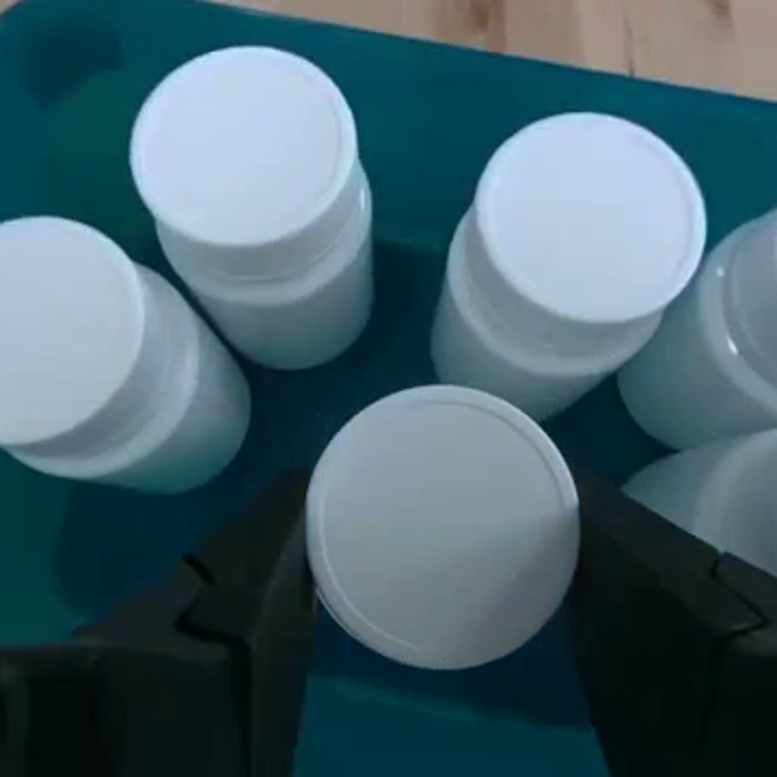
Q1. Could a parallel gripper set to 1 centimetre close around the pale round cap located at <588, 197>? Yes or no?
A1. No

Q2. What's the camera depth reading for the white cap located at <443, 521> in centimeters?
A2. 8.9 centimetres

Q3. Report the depth value at the pale round cap located at <588, 197>. Report lengths in centimeters.
A3. 10.8 centimetres

